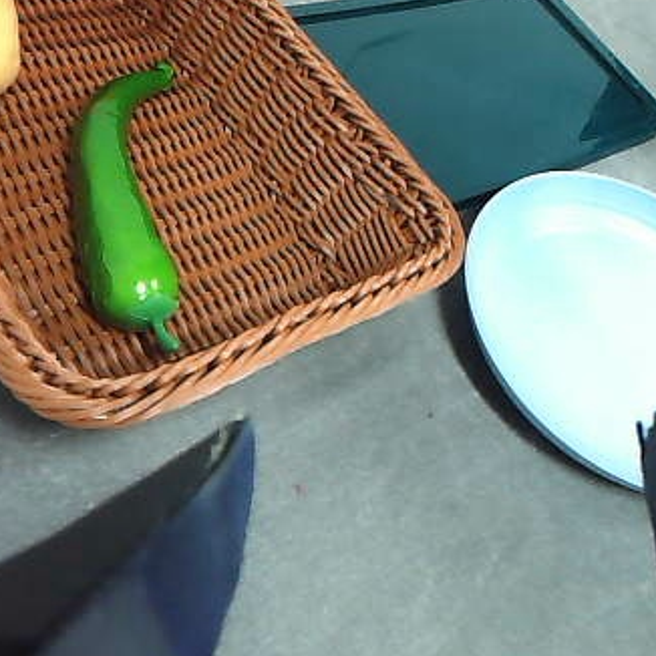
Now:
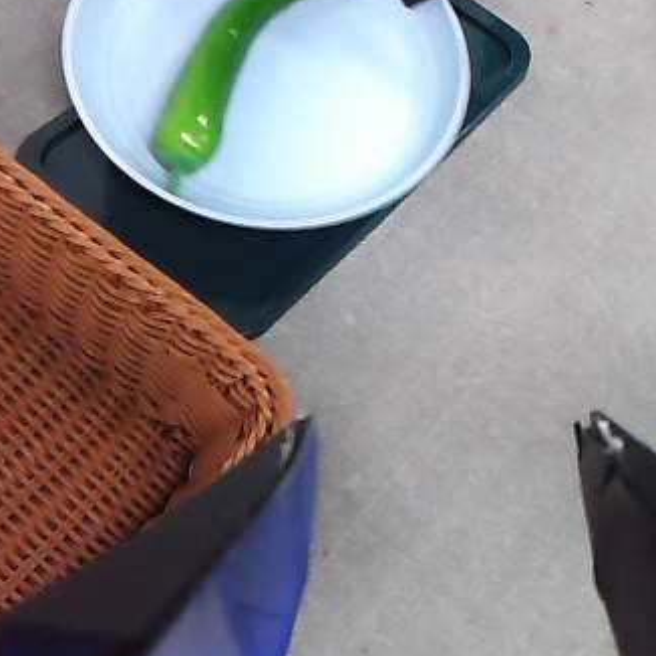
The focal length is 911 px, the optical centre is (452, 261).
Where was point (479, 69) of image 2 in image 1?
[621, 116]
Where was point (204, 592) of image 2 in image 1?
on the gripper
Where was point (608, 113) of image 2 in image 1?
out of view
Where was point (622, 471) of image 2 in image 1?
on the gripper
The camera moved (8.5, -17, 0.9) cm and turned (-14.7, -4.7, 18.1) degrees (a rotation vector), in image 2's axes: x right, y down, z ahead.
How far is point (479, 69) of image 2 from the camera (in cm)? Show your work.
Same point in image 1: (621, 116)
Lens distortion: small
Without the rotation = (621, 116) rotated by (14.7, 4.7, -18.1) degrees = (618, -206)
Parallax in y = -206 − 69 = -275 px
Pixels from centre = -206 − 261 = -467 px
Depth = (focal length × move down − pixels from centre × move ahead) ÷ parallax = (911 × (-17) − (-467) × 0.9) ÷ (-275) = (-15487 − (-420.3)) ÷ (-275) = -15066.7 ÷ (-275) = 54.8 cm
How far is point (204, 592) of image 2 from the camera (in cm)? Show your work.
Same point in image 1: it moves with the camera, so can't triangulate
Depth ≈ 8.6 cm
